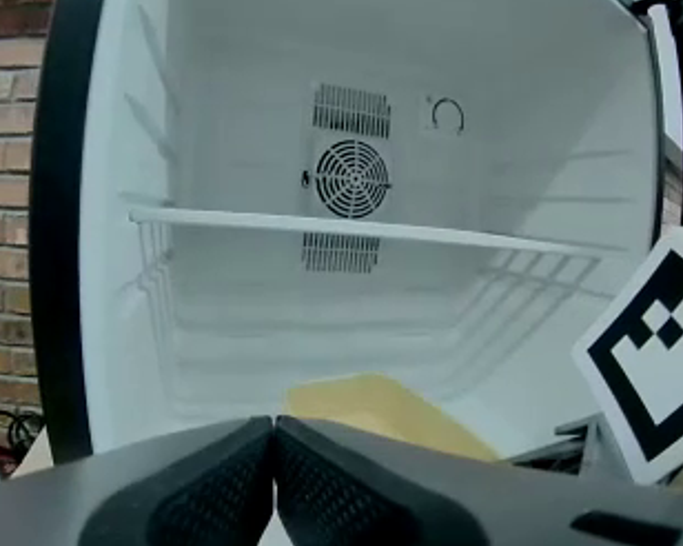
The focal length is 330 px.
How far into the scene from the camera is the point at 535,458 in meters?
0.157

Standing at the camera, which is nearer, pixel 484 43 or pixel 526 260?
pixel 484 43

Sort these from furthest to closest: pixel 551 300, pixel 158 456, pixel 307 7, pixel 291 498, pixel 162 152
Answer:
1. pixel 551 300
2. pixel 307 7
3. pixel 162 152
4. pixel 291 498
5. pixel 158 456

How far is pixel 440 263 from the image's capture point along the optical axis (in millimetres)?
418

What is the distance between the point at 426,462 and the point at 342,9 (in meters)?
0.324

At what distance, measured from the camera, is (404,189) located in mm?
380

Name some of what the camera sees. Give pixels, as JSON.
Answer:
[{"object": "container", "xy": [386, 407]}]

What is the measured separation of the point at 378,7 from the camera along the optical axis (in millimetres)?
243

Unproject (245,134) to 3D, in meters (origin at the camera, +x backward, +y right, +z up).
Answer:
(-0.305, -0.092, 0.138)

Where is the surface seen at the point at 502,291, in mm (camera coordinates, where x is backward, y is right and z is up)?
(-388, 187, -23)

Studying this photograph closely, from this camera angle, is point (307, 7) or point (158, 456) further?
point (307, 7)

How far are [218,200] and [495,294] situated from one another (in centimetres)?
32.9

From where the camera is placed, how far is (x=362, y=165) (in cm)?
35.1

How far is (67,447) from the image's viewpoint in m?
0.106

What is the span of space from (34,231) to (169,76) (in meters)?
0.150

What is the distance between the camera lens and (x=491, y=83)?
0.365 meters

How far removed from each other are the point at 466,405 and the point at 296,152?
37.1 centimetres

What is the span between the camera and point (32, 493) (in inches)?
1.78
